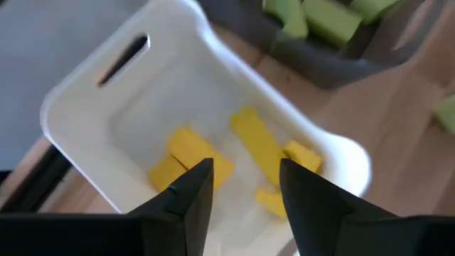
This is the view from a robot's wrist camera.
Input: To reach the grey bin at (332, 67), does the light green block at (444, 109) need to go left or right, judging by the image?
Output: left
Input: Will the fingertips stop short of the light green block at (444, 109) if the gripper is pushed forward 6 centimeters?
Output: Yes
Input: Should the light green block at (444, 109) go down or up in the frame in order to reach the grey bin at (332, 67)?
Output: up
